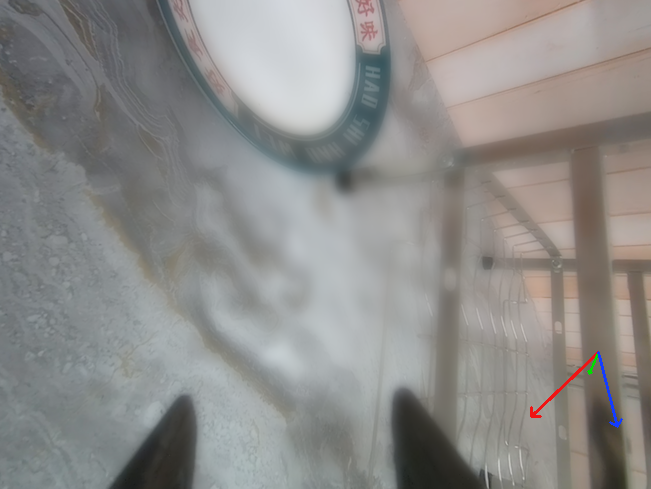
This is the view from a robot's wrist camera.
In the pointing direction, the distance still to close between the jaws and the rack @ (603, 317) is 0.050 metres.
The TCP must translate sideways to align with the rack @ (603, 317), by 0.123 metres to the right.
